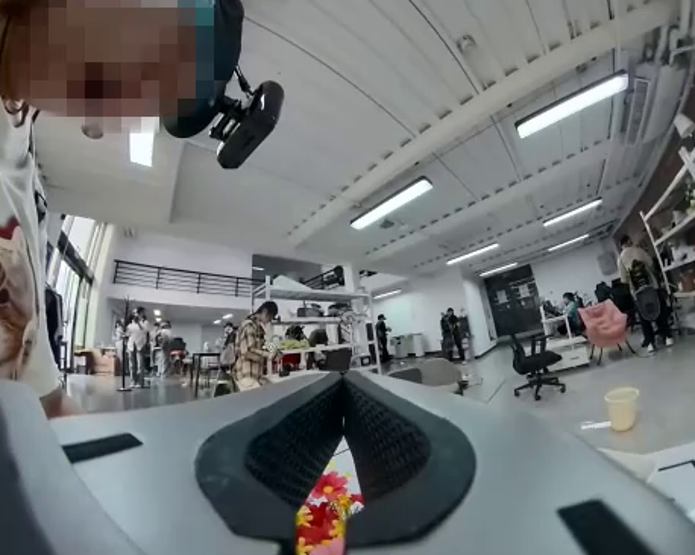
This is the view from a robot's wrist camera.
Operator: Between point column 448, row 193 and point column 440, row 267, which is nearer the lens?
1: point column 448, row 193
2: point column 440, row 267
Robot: 1
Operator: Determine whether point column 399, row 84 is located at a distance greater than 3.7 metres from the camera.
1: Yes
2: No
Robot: 2
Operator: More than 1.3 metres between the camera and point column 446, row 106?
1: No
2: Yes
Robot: 2
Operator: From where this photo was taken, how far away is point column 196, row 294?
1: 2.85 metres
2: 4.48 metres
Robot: 2
